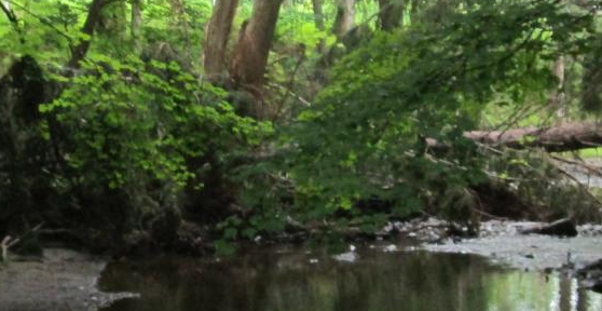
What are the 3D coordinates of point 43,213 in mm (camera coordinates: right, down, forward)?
(-4472, 1001, 21019)

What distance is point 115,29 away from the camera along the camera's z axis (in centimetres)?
2545

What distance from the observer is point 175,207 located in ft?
74.9

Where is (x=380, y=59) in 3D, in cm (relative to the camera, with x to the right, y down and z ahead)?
(71, -86, 1129)

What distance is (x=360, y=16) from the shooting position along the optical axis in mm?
52635

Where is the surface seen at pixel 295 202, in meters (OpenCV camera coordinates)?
(-0.06, 0.44, 11.66)

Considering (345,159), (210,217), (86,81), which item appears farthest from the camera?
(210,217)

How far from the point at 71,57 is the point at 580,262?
9487 mm

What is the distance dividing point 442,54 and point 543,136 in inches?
528

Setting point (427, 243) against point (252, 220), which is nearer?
point (252, 220)

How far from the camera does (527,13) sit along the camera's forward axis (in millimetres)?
9878

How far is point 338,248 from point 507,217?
59.7 ft

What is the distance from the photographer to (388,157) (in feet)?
32.9

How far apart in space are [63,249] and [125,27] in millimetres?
7285

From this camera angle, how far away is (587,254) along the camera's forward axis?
72.0 ft

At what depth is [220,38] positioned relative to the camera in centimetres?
2629

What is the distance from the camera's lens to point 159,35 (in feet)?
87.6

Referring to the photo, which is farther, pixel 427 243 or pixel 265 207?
pixel 427 243

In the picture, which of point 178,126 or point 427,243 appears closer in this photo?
point 178,126

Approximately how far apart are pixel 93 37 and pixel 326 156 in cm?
1222

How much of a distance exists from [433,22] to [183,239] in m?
12.3

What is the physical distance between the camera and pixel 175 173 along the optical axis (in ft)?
68.9

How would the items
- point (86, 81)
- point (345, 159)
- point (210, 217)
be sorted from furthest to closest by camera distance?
1. point (210, 217)
2. point (86, 81)
3. point (345, 159)
